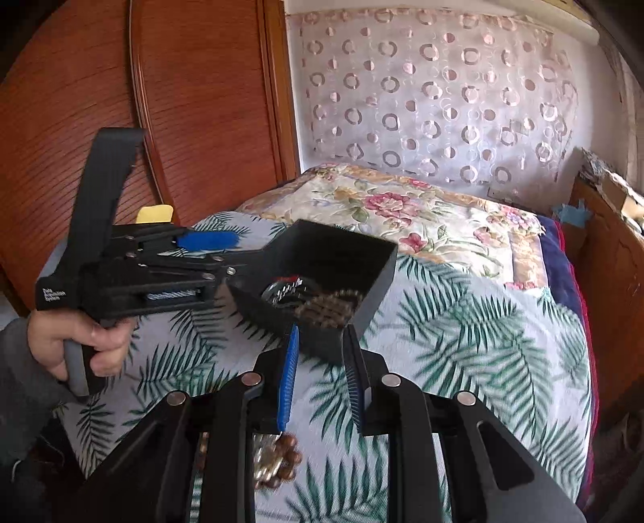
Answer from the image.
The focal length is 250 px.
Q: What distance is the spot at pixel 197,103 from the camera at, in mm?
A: About 739 mm
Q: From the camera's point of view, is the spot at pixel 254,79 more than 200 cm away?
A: Nope
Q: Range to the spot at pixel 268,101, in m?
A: About 1.047 m
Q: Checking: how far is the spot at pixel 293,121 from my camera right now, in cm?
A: About 199.5 cm
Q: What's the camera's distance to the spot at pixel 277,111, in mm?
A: About 1126 mm
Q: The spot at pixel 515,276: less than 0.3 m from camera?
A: Nope
